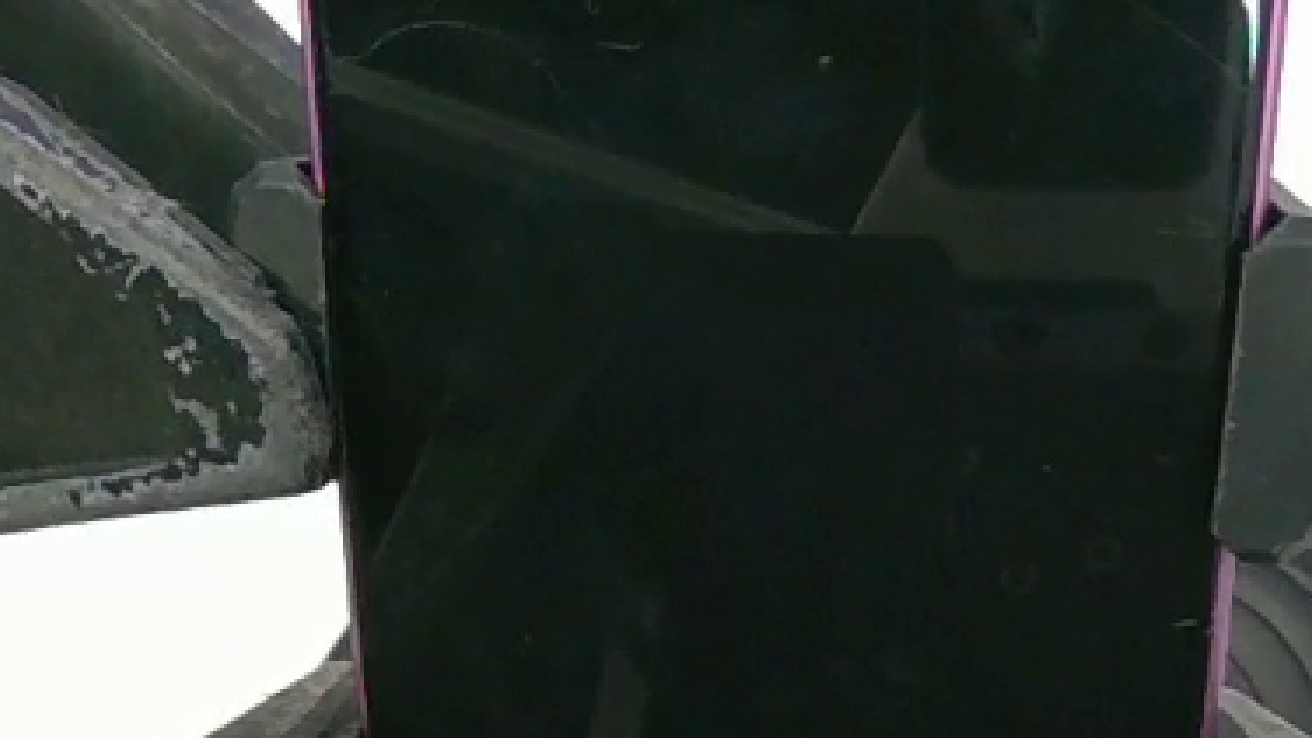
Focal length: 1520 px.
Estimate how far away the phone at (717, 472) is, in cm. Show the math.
Real size ≈ 6.4 cm
Endpoints: (344, 472), (1215, 472)
Size in pixels = 1215 - 344 = 871 px
Depth = focal length × real size / size in pixels = 1520 × 6.4 / 871 = 11.2 cm
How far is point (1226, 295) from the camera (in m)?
0.103
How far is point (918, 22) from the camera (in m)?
0.100
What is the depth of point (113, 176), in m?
0.114
